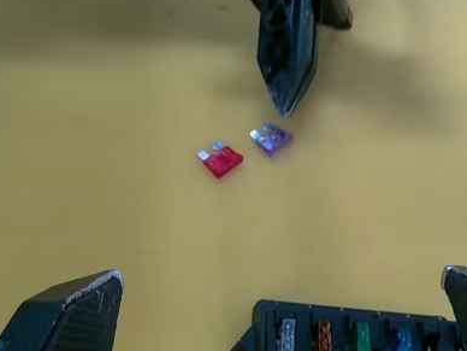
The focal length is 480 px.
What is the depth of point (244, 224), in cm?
24.4
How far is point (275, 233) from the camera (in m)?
0.245
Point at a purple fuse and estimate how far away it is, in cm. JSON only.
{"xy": [273, 139], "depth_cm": 26.6}
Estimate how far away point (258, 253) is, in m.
0.238
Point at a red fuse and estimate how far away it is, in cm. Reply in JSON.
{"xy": [222, 161], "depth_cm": 25.3}
